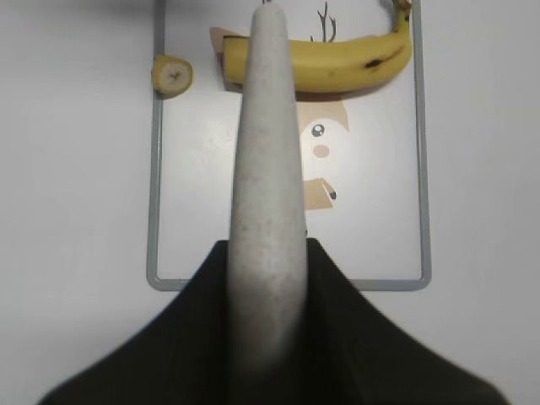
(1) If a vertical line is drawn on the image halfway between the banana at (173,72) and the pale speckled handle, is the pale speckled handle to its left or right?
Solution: right
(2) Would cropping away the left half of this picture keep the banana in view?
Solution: no
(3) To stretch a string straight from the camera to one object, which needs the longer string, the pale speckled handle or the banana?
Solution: the banana
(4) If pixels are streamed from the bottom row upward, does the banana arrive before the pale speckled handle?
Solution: no
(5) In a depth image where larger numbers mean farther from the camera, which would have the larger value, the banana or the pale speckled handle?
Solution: the banana
